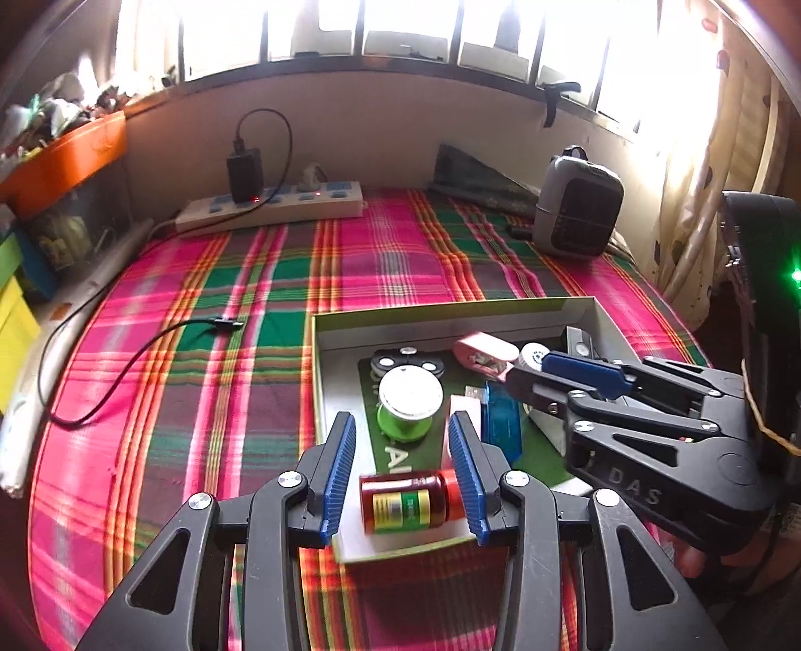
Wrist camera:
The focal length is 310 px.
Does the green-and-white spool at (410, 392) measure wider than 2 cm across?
Yes.
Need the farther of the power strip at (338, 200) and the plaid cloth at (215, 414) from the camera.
power strip
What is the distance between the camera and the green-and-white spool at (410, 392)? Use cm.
16.2
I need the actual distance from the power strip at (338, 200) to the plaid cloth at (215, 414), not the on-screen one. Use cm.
28.5
